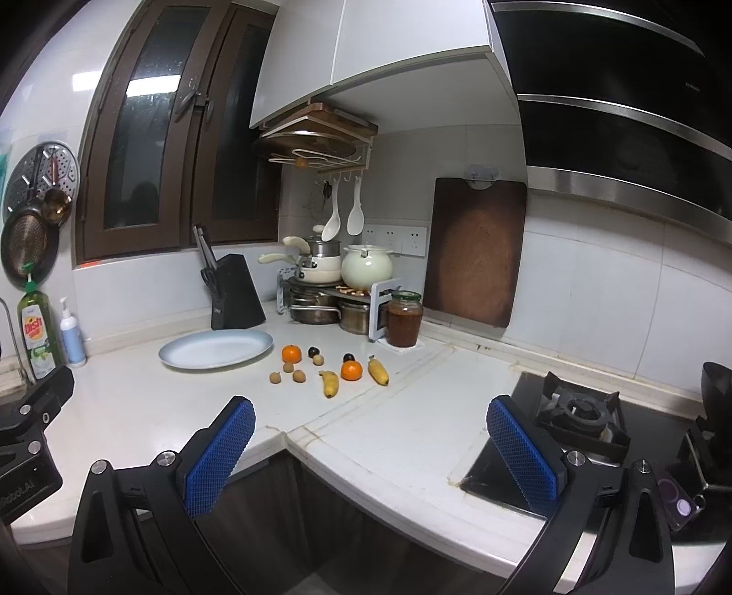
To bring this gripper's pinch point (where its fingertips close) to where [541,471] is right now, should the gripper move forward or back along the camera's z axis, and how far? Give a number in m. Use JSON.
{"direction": "back", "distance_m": 0.066}

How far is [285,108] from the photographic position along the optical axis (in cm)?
61.3

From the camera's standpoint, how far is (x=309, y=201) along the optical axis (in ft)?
3.287

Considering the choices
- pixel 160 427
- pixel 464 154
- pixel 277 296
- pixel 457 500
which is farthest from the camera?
pixel 277 296

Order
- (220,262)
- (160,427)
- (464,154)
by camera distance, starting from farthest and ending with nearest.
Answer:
(220,262) > (464,154) > (160,427)

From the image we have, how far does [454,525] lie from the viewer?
10.13 inches

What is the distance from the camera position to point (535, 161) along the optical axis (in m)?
0.480

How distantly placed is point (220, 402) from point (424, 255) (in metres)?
0.682

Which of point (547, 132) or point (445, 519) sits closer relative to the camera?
point (445, 519)

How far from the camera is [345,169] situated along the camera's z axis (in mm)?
838

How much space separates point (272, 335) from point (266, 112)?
2.286 feet

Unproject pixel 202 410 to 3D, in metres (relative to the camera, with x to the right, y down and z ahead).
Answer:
(-0.301, 0.173, 0.424)

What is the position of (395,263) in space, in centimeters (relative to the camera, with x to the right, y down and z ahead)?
(8.2, -16.8, 91.5)

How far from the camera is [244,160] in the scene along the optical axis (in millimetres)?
832

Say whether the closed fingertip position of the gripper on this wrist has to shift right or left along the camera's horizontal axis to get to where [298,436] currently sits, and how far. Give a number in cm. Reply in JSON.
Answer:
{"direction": "left", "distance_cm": 11.3}

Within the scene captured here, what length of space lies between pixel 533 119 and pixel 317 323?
2.789ft

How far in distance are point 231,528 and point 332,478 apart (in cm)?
27.0

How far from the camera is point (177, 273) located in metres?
0.706

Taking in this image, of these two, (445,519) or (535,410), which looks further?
(535,410)

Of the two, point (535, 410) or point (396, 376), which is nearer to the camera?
point (535, 410)

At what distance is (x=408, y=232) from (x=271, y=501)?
0.816 m

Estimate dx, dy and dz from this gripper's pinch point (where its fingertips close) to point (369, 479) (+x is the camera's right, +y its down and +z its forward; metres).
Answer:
(-0.001, 0.185, 0.203)

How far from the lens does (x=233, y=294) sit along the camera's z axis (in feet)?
2.514

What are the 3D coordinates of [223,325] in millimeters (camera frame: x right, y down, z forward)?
(-433, 31, 759)

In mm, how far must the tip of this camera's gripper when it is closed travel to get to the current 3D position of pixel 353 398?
417

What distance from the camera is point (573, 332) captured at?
59.6cm

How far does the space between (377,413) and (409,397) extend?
86mm
